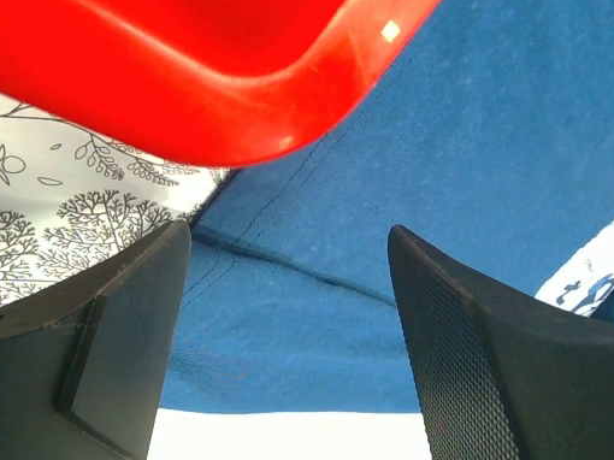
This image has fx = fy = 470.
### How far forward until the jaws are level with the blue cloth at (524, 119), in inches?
Around 2.9 in.

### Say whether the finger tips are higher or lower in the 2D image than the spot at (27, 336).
Higher.

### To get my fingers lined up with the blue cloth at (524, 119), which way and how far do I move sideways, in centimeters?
Right 10.6 cm.

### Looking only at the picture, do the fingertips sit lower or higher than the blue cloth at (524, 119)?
Lower.

